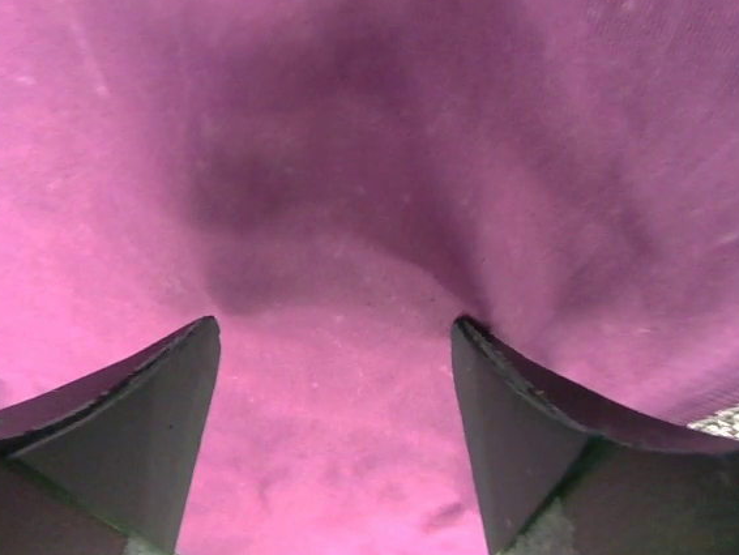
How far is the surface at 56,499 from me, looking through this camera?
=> It's roughly 6.8 centimetres from the lens.
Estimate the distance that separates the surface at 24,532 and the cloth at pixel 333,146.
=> That's roughly 8.0 centimetres.
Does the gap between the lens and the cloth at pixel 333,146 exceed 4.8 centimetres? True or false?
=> True.
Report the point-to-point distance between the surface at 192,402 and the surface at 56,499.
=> Approximately 5.4 centimetres.
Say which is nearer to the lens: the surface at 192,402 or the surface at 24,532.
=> Pretty sure it's the surface at 24,532.
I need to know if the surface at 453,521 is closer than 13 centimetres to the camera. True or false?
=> False.
